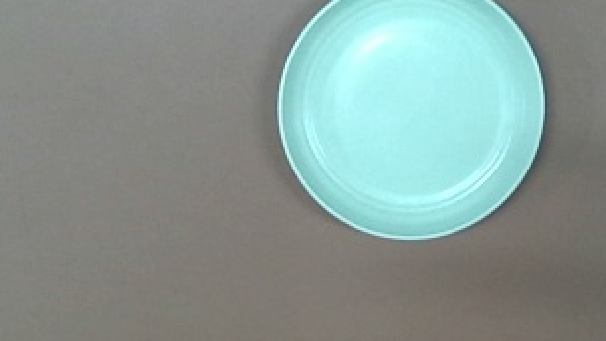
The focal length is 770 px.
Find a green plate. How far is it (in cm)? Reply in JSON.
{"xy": [410, 106], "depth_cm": 59.9}
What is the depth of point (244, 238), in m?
0.63
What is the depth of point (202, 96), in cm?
60.7
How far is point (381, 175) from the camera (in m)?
0.61
